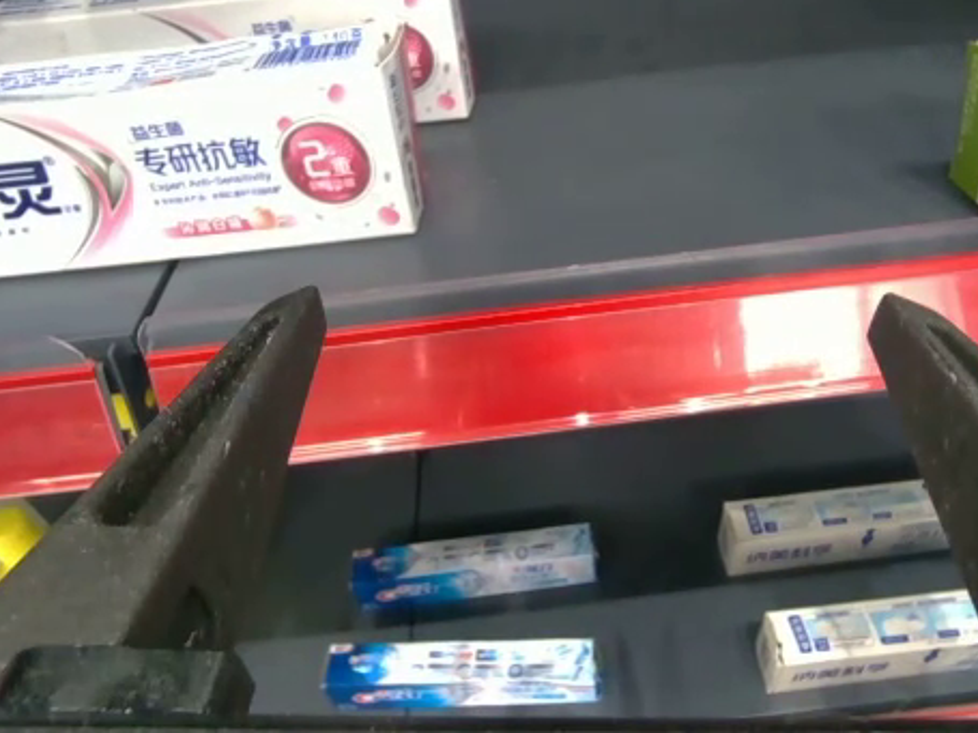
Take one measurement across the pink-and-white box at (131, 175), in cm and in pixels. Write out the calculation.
True size ~ 6.9 cm
Edge pixels: (119, 54), (141, 261)
Size in the image = sqrt((141 - 119)**2 + (261 - 54)**2) = 208 px
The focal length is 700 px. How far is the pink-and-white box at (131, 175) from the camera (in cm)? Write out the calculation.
Distance = focal length * true size / size in the image = 700 * 6.9 / 208 = 23.2 cm
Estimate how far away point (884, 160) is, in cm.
25.7
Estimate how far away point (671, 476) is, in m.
0.65
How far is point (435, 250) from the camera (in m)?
0.23
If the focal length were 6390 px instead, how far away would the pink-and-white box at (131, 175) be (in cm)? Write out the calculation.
Distance = focal length * true size / size in the image = 6390 * 6.9 / 208 = 212.0 cm
